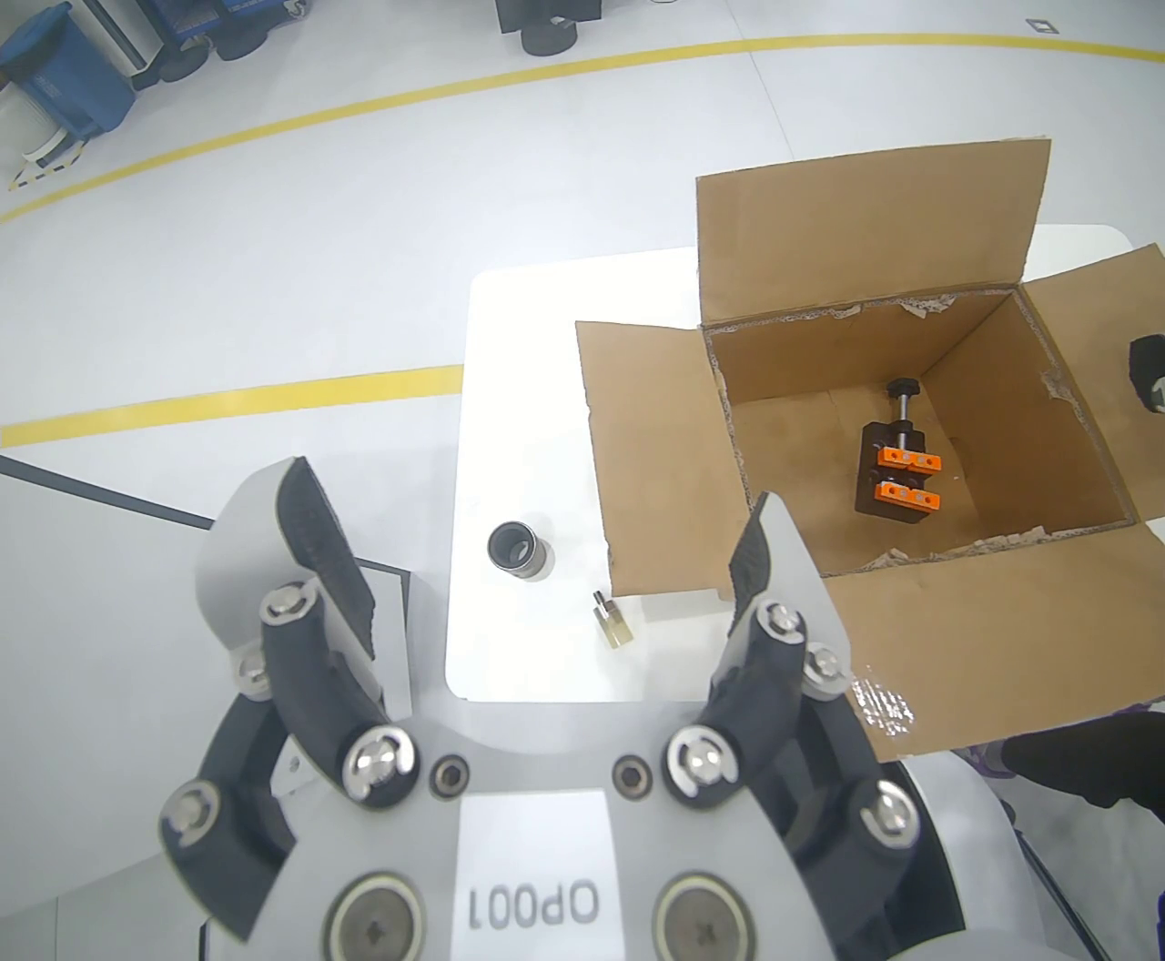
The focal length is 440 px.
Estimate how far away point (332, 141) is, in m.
1.80
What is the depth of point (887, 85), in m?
1.54
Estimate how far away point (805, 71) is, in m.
1.61
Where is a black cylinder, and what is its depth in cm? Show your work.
Position in the image: (519, 550)
Edges: (501, 569), (534, 532)
Span in the image = sqrt((534 - 501)^2 + (569 - 532)^2) = 50 px
Real span ≈ 5.0 cm
Distance from the camera = focal length * real span / span in the image = 440 * 5.0 / 50 = 44.0 cm
